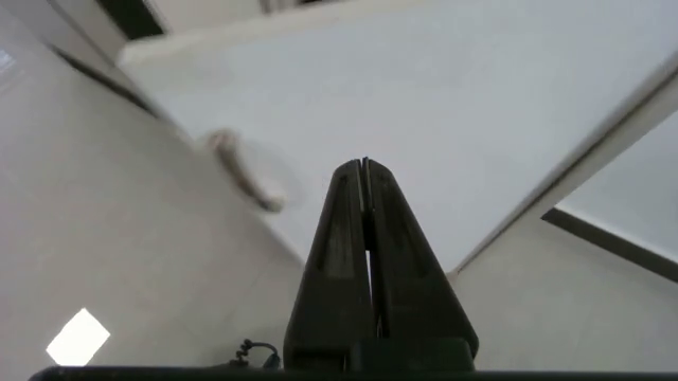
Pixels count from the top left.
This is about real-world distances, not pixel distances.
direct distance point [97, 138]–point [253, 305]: 34.7 in
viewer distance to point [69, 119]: 52.0 in
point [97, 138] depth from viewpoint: 49.7 in
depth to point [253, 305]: 37.4 in
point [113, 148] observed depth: 48.6 in
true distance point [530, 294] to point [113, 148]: 55.0 in
